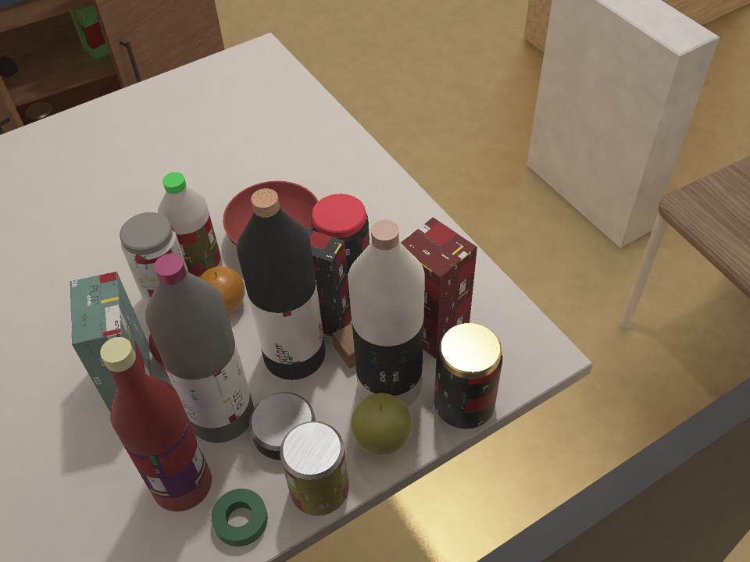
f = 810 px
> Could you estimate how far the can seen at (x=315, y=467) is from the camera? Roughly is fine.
92 centimeters
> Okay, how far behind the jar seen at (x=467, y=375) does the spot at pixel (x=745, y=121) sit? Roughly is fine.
172 centimeters
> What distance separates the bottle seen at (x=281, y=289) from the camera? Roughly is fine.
96 centimeters
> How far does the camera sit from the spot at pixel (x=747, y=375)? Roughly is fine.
207 centimeters
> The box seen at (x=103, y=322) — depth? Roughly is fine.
99 centimeters
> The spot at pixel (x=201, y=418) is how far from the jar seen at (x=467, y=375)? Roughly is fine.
34 centimeters
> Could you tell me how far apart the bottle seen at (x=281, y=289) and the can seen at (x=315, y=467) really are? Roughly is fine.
21 centimeters
